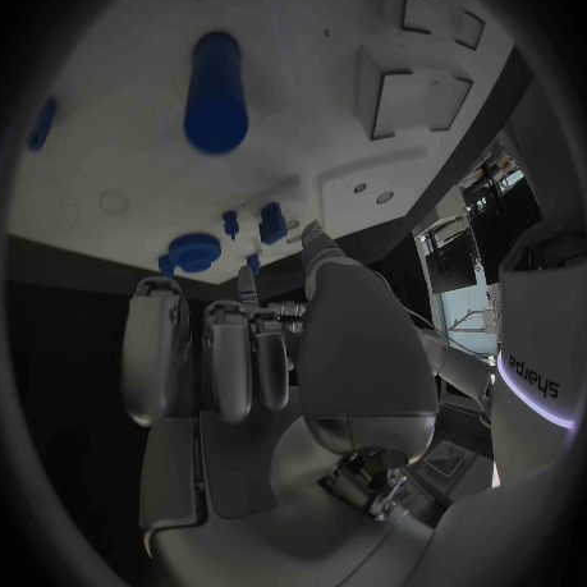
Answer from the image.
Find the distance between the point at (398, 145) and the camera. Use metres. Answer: 0.112 metres
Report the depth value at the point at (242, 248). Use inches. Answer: 9.0 inches
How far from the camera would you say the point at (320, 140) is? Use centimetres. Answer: 10.2 centimetres
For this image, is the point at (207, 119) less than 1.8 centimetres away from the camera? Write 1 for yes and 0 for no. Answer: 0
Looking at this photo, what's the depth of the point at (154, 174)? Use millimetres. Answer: 71 millimetres
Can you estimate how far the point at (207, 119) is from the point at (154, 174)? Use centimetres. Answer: 7.9 centimetres
